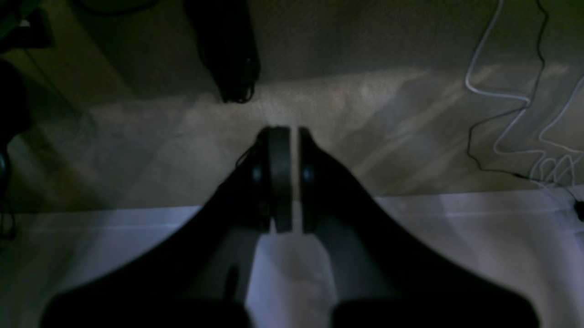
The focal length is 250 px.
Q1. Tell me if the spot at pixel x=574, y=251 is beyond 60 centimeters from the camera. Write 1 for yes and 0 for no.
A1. 1

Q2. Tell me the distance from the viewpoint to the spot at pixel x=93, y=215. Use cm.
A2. 115.0

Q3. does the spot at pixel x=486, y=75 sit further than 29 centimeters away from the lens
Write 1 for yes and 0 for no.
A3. 1

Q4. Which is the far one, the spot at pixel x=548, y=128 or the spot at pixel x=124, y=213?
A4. spot at pixel x=124, y=213

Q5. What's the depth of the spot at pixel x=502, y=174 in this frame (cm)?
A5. 96.1

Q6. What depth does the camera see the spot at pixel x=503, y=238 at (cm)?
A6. 102.6

